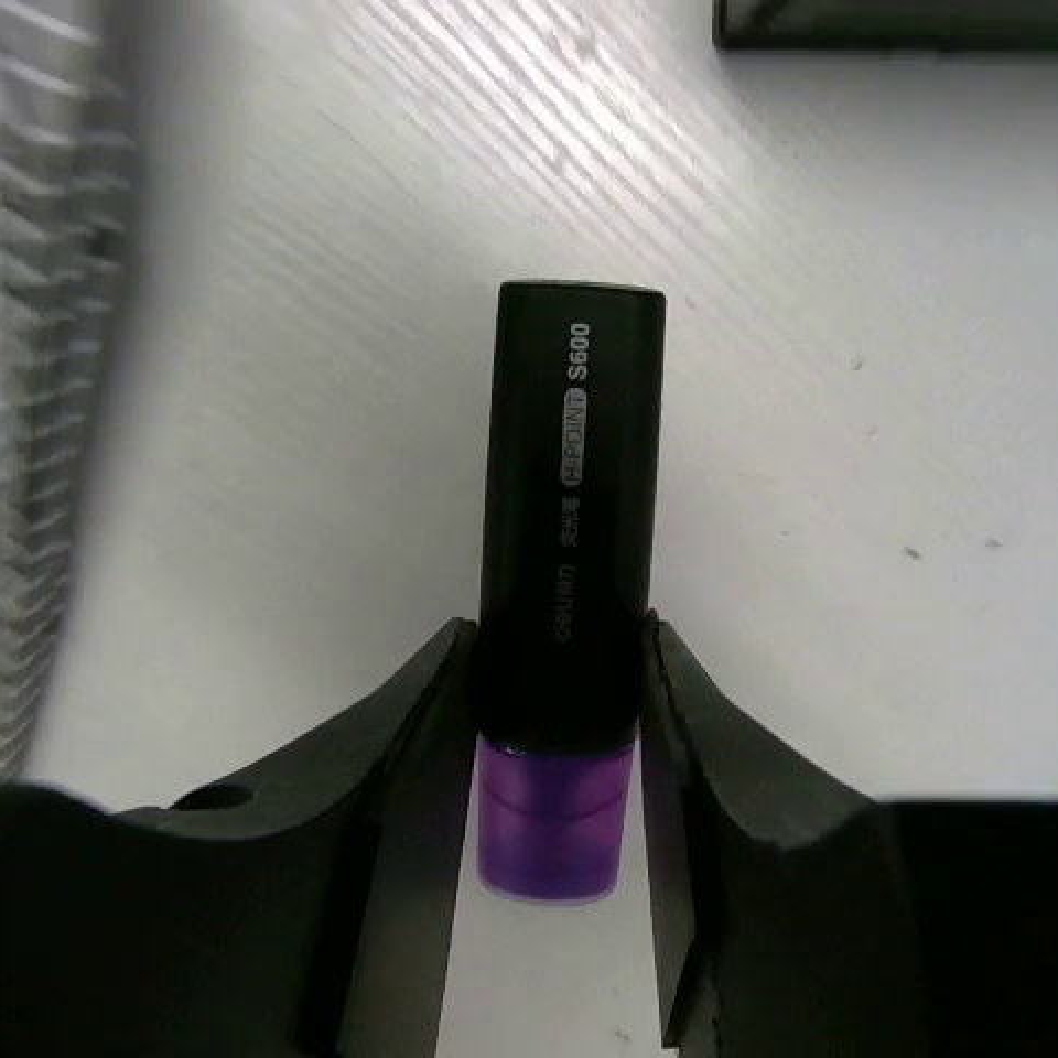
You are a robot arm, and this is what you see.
**Question:** Tell me if the purple highlighter is wider than 5 centimetres.
**Answer:** no

**Question:** What's the camera's distance to the purple highlighter? Answer in a sentence.
**Answer:** Its depth is about 12.6 centimetres.

